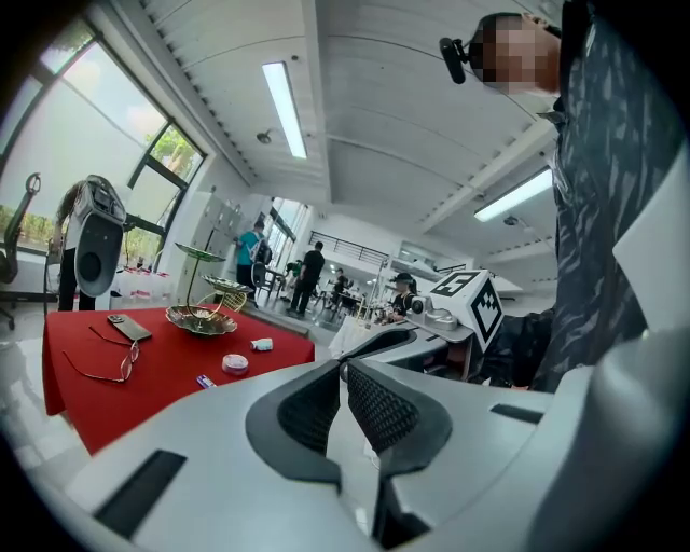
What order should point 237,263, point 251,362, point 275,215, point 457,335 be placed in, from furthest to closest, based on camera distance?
point 275,215 → point 237,263 → point 251,362 → point 457,335

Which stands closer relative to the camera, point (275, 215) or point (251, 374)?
point (251, 374)

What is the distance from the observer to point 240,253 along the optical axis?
8.926 ft

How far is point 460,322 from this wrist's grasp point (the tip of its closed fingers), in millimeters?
118

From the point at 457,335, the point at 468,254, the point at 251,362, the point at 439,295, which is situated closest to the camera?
the point at 457,335

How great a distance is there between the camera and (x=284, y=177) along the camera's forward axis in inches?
116.56

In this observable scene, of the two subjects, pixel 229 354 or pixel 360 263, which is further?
pixel 360 263

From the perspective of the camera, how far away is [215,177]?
215.9cm

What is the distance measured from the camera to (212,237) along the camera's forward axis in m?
2.200

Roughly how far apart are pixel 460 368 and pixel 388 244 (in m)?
4.730

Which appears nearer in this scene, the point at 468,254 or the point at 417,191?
the point at 417,191

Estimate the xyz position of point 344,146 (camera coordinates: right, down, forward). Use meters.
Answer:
(0.002, -1.787, 1.863)

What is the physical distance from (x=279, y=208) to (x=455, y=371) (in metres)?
4.808

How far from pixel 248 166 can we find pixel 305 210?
1984 mm

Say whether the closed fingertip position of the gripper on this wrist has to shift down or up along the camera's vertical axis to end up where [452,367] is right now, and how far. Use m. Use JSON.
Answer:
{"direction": "down", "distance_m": 0.043}

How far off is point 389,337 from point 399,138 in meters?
2.253

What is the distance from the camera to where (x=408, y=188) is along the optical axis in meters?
2.343

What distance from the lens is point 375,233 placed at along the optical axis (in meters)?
4.590

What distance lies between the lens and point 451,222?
2.727m

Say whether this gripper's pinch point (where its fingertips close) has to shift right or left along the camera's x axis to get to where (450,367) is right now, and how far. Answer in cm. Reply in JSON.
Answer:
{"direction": "right", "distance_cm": 10.6}

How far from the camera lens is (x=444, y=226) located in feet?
9.672

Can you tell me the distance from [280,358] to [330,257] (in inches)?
160.44

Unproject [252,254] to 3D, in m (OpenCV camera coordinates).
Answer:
(-1.635, -0.401, 2.680)

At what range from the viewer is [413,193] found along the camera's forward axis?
7.951 feet

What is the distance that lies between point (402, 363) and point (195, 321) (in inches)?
26.64

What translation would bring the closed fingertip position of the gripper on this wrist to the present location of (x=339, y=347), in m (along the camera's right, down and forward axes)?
(-0.066, 0.726, 1.605)

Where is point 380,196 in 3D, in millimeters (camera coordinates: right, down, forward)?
(661, -1494, 2797)
